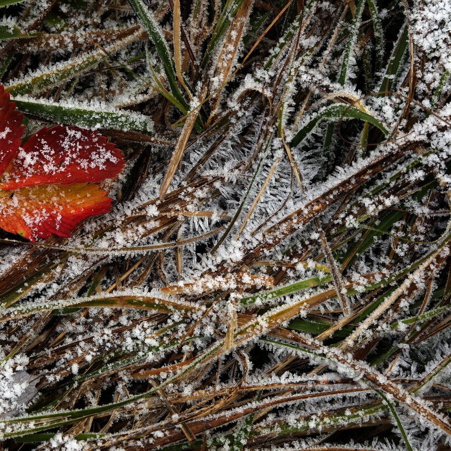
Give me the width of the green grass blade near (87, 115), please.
0.7 cm
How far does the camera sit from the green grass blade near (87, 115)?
15.1 cm
